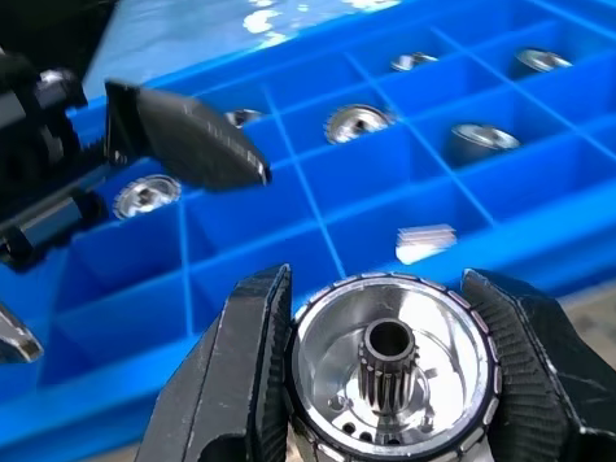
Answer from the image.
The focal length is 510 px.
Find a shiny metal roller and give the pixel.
(387,384)
